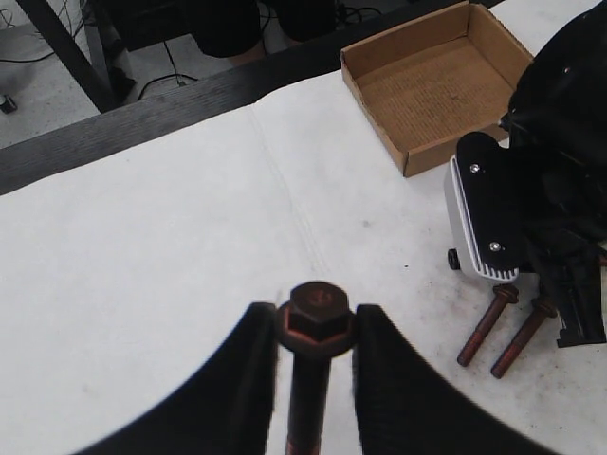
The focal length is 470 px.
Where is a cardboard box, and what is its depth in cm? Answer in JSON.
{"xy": [432, 90], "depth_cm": 49.7}
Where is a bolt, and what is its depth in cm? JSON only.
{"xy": [319, 304], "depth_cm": 10.5}
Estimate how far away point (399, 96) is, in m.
0.50
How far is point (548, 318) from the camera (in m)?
0.36
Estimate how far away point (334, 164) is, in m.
0.46
